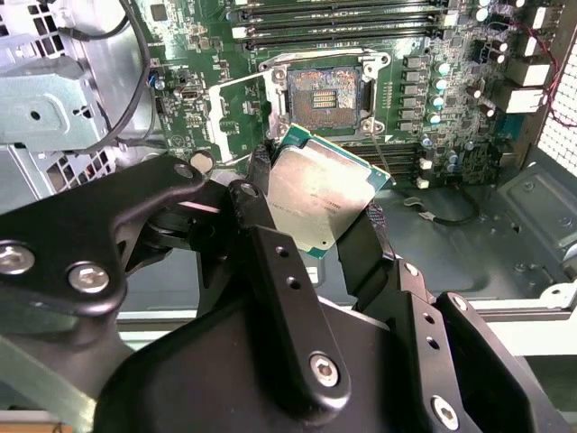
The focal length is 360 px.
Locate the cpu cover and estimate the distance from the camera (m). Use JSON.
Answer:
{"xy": [236, 112], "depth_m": 0.305}

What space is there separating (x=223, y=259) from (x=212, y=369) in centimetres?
5.0

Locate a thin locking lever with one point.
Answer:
(383, 156)

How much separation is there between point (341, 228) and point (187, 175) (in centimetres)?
7.6

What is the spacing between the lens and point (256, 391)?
6.1cm

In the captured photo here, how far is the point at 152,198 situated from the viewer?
0.292 ft

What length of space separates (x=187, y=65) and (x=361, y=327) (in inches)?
10.36

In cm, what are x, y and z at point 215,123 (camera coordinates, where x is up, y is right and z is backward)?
(6.6, -5.2, -25.8)

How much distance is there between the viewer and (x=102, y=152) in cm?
33.0

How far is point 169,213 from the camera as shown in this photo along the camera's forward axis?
0.103m

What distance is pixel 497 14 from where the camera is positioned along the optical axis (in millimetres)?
253

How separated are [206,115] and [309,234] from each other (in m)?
0.194

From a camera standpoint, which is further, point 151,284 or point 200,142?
point 200,142

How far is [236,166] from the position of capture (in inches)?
13.18

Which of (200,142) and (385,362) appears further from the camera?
(200,142)

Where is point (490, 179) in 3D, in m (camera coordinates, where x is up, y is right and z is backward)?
(0.034, 0.193, -0.335)

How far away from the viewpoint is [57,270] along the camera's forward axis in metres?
0.060

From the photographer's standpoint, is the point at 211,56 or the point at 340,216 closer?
the point at 340,216

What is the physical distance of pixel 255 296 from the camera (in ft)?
0.261
